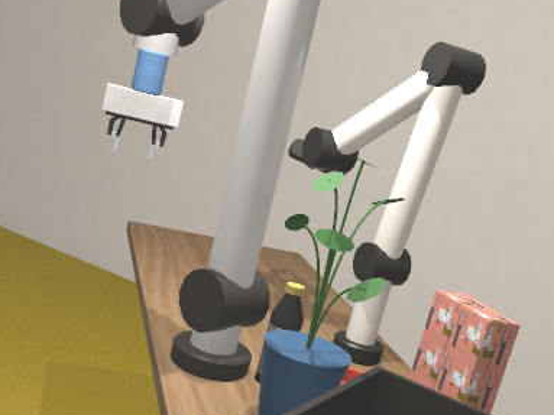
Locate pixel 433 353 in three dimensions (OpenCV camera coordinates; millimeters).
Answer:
(257, 241, 1227)

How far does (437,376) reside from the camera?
1208 millimetres

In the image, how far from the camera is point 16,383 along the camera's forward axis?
2743 millimetres

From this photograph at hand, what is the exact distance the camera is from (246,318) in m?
1.206

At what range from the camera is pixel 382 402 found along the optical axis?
42.18 inches

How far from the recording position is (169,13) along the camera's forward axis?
4.226 ft

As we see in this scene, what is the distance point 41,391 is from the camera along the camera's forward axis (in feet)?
8.978

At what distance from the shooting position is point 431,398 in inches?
40.76

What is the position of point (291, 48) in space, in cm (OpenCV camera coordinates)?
(2.1, -23.6, 113.0)

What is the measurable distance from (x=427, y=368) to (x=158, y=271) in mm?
723

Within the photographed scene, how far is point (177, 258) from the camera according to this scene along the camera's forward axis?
6.154 feet

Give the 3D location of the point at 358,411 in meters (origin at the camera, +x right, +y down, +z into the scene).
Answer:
(0.113, 0.286, 1.035)

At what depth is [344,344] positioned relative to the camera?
1437mm
